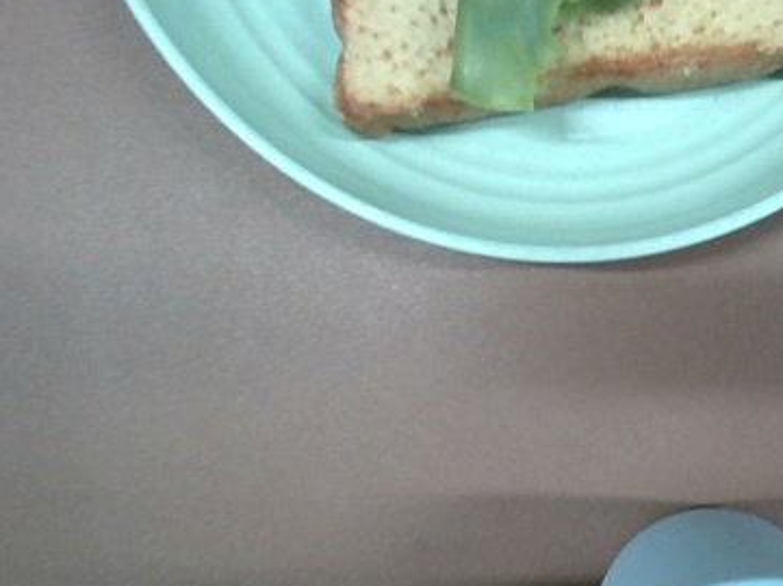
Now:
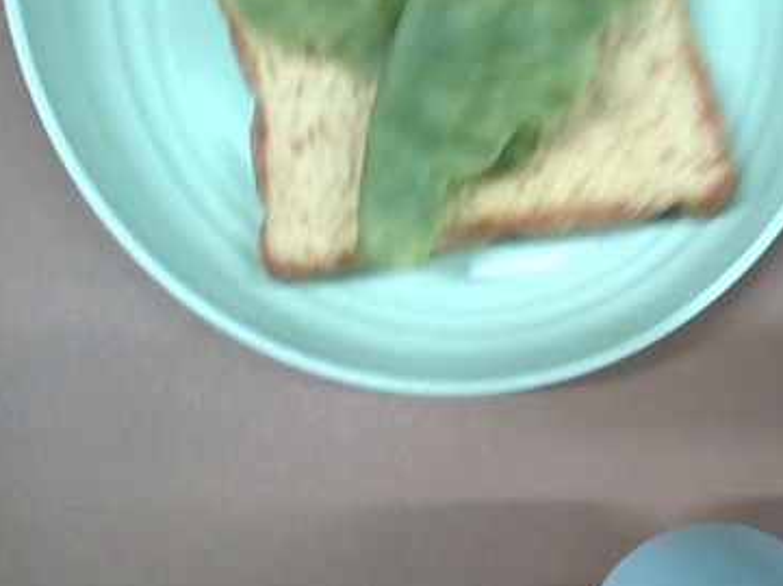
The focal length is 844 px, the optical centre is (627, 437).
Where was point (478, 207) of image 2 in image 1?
[588, 43]
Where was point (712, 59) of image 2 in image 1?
out of view
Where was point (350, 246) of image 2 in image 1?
[441, 84]
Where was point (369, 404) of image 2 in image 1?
[449, 280]
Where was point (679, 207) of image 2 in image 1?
out of view
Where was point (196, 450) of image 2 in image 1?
[257, 327]
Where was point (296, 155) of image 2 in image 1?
out of view
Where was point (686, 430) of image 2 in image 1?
out of view
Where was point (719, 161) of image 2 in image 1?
out of view
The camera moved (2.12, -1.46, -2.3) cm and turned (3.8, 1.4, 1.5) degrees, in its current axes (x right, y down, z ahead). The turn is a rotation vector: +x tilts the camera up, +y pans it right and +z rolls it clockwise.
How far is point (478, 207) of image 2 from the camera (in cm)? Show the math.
In image 1: (588, 43)
Lens distortion: small
With the camera's turn undone = (588, 43) rotated by (-3.8, -1.4, -1.5) degrees = (559, 110)
Parallax in y = 110 - 207 = -97 px
Pixels from centre = 110 - 437 = -327 px
Depth = (focal length * move down - pixels from centre * move ahead) / parallax = (844 * (-1.46) - (-327) * (-2.3)) / (-97) = (-1232.24 - 752.1) / (-97) = -1984.34 / (-97) = 20.5 cm
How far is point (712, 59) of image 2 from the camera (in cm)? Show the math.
In image 1: out of view, so can't triangulate
Depth by eye ~ 21.7 cm
